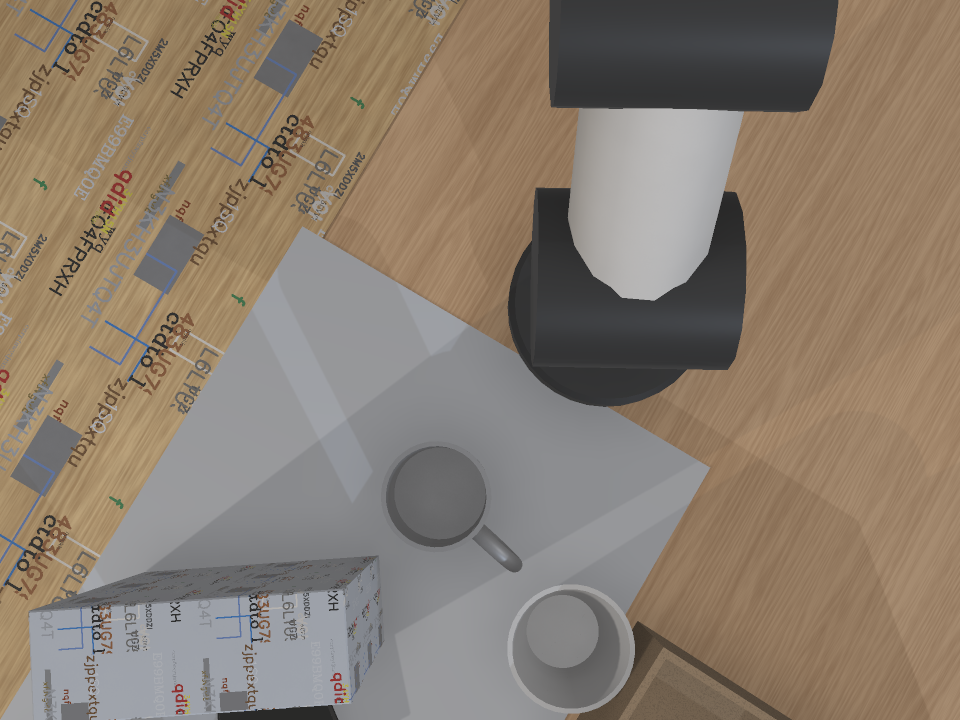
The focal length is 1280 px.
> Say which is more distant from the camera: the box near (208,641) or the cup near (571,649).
the cup
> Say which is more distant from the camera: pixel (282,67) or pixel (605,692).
pixel (282,67)
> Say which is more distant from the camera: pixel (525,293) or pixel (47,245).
pixel (47,245)
